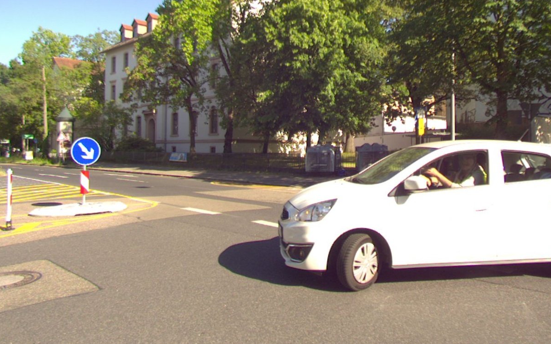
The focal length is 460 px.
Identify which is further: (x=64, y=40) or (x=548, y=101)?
(x=64, y=40)

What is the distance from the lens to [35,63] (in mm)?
47210

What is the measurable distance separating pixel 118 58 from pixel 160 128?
47.5 ft

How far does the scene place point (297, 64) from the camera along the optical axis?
24719 millimetres

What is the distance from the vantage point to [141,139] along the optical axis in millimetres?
47057

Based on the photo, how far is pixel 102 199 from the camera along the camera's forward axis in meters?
12.4

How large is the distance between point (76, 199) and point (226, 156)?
2310 cm

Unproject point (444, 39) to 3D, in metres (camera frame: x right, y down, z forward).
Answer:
(5.66, -4.32, 14.65)

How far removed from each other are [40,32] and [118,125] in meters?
36.8

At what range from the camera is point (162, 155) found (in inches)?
1732

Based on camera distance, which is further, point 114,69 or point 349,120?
point 114,69

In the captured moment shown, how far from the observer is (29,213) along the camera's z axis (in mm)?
9900

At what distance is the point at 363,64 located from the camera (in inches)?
1067

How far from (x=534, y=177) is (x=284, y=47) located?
21800 mm

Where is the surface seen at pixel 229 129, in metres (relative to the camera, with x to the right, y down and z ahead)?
(-3.46, -3.15, 35.31)

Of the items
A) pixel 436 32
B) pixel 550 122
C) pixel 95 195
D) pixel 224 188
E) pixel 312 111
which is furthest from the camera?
pixel 550 122

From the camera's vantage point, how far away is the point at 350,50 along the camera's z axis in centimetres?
2796

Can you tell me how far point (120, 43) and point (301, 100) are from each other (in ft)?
125

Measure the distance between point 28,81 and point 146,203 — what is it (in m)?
43.2

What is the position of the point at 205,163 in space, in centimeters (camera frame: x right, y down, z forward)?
(-480, -59, 3247)

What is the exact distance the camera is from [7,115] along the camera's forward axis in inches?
2205

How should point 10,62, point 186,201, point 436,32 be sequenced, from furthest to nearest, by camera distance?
point 10,62, point 436,32, point 186,201
